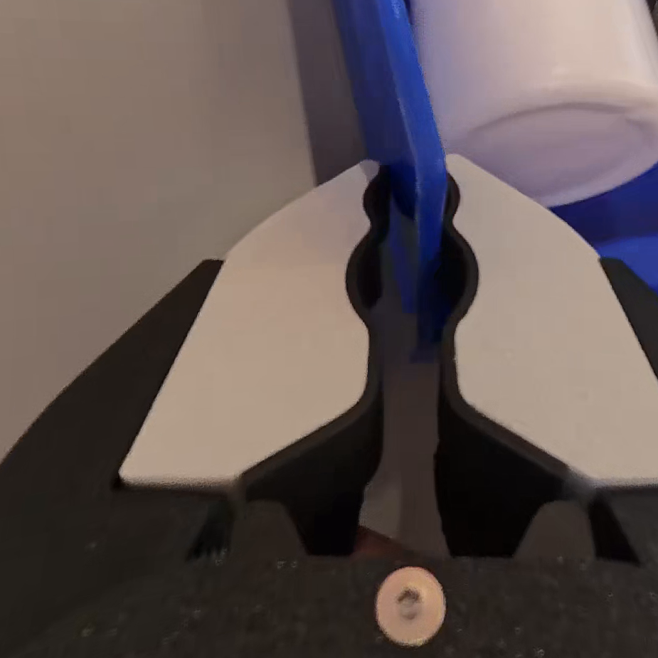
Which one is more distant from the lens: the grey desk at pixel (32, 42) or point (547, 36)?
A. the grey desk at pixel (32, 42)
B. point (547, 36)
Answer: A
depth check: point (380, 518) vs point (489, 640), which is farther
A. point (489, 640)
B. point (380, 518)
Answer: B
whats closer to the camera point (101, 48) or point (78, 469)
A. point (101, 48)
B. point (78, 469)
Answer: B
Between the grey desk at pixel (32, 42) and point (547, 36), what's the distance?
A. 386 mm
B. 784 mm
C. 190 mm
Answer: C
